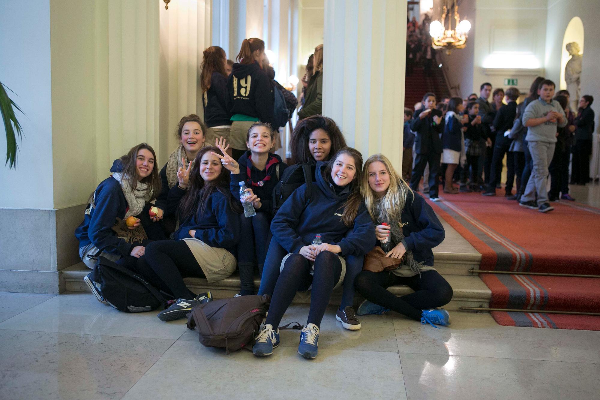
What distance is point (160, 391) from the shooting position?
2082 mm

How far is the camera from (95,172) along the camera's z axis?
12.6 ft

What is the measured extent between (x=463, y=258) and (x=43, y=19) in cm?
340

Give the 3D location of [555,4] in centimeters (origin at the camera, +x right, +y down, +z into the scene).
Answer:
(697, -534, 1323)

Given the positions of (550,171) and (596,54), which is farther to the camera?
(596,54)

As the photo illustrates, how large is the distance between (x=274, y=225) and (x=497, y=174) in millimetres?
6061

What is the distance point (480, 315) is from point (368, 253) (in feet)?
2.77

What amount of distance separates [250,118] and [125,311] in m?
2.25

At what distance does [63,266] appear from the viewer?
3475 millimetres

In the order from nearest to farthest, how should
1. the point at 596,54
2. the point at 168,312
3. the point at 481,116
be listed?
the point at 168,312
the point at 481,116
the point at 596,54

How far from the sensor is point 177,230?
11.4 ft

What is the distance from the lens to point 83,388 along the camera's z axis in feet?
6.86

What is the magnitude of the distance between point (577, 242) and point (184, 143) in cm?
337

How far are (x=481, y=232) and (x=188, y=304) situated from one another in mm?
2855

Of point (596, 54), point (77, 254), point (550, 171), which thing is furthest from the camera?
point (596, 54)

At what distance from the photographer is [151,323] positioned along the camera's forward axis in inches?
114

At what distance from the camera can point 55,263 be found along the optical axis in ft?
11.2

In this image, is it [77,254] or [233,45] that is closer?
[77,254]

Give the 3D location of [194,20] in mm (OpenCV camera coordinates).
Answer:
(-1115, -1889, 5117)

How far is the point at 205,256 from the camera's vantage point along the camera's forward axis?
10.5 ft

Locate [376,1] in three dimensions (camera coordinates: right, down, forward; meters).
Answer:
(0.57, -1.47, 3.60)

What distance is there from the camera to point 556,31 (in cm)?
1313

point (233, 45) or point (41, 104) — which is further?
point (233, 45)
